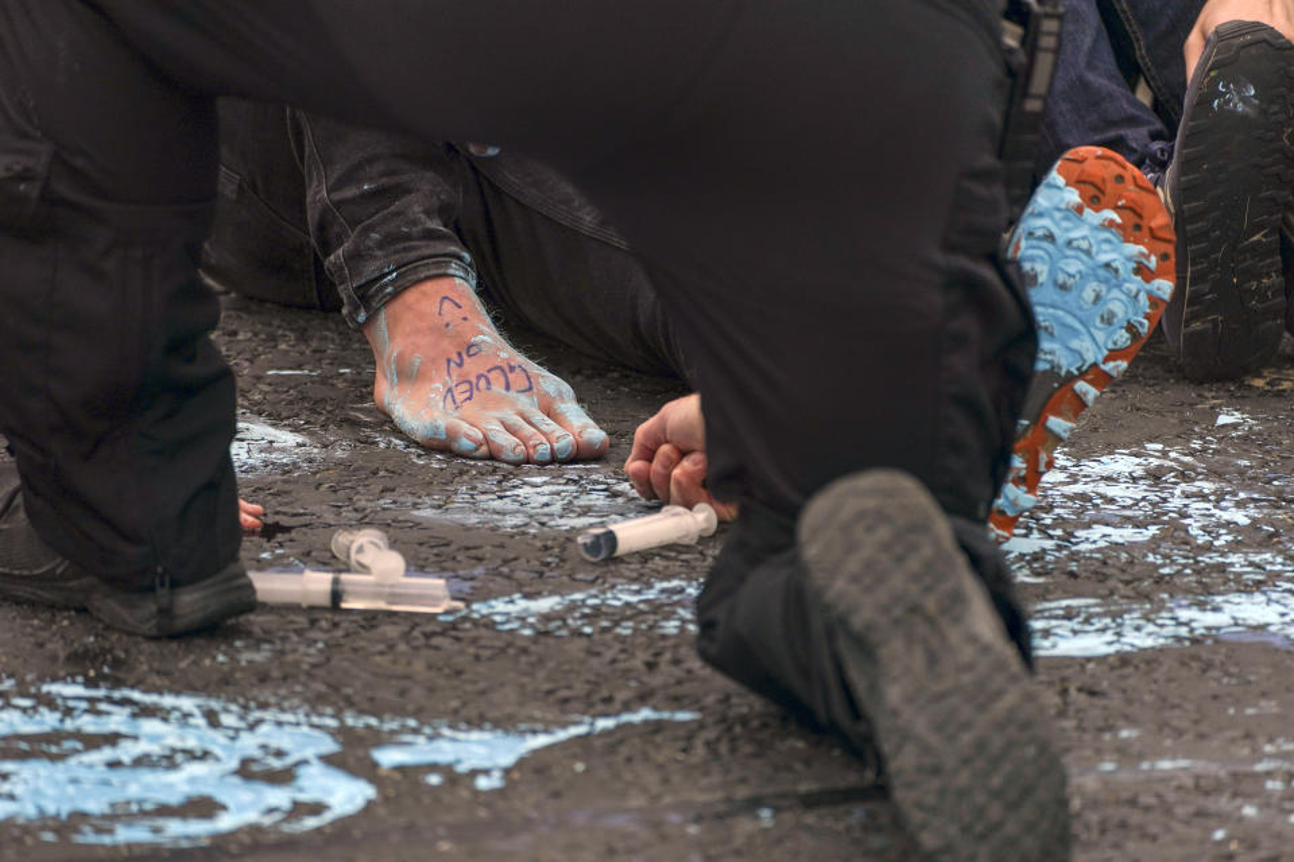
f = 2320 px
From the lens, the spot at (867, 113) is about 1.3m away.
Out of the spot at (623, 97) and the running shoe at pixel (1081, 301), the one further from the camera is the running shoe at pixel (1081, 301).
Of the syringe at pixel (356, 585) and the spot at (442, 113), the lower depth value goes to the spot at (442, 113).
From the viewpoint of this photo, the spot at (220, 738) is 1.4m away.
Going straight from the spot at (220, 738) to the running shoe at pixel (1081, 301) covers 0.6m.
